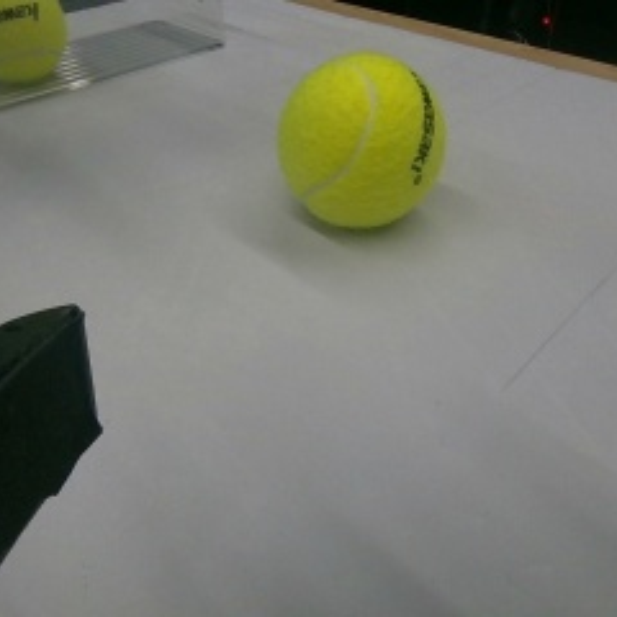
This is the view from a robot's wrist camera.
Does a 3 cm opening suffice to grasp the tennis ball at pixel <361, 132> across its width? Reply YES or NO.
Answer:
NO
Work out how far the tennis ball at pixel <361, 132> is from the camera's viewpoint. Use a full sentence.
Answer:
The z-distance from the camera to the tennis ball at pixel <361, 132> is 19 cm.
